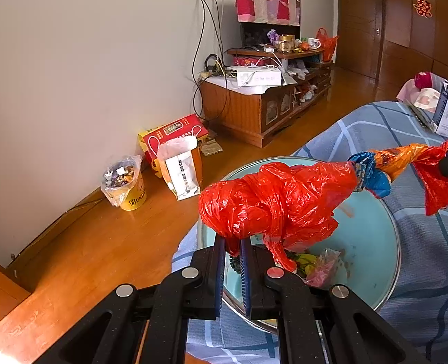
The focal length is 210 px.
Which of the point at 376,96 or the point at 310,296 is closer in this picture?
the point at 310,296

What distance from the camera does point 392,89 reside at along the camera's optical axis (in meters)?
2.366

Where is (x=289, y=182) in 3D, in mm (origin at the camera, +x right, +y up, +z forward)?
(32, 0, 99)

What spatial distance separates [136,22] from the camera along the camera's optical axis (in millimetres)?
823

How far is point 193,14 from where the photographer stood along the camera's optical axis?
101.8cm

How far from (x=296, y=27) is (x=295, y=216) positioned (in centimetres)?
217.7

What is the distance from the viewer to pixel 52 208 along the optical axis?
88.8cm

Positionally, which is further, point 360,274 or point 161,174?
point 161,174

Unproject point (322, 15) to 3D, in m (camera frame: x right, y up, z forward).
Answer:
(1.516, 2.625, 2.266)

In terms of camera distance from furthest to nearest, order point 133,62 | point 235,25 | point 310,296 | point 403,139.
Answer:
point 235,25 > point 133,62 > point 403,139 > point 310,296

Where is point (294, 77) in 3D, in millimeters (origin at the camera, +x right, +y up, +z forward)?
(474, 719, 1270)

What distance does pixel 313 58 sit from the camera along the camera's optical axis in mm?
1581

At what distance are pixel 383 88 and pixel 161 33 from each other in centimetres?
342.2

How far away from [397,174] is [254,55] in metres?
1.412

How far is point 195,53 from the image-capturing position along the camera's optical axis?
1.193 meters

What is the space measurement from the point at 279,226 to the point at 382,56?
3817 millimetres

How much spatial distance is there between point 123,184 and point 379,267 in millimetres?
1018

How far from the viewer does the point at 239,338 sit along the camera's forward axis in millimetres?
290

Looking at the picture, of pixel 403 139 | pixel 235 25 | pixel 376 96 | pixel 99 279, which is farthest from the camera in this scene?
pixel 376 96

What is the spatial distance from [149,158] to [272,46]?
1.144m

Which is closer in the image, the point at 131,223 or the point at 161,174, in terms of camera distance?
the point at 131,223

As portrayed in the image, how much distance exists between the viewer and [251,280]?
2.96 inches

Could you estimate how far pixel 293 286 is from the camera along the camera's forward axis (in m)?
0.067
